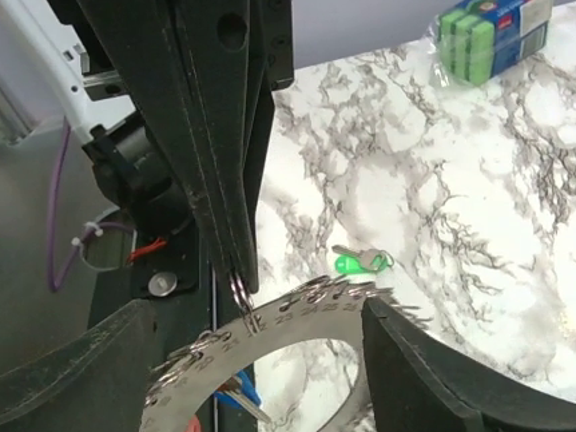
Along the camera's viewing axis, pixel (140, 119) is 18.6 inches out.
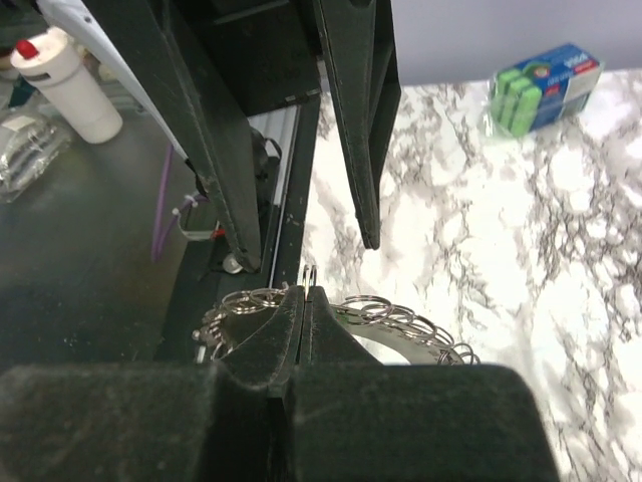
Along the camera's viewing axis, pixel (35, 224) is 24.3 inches out.
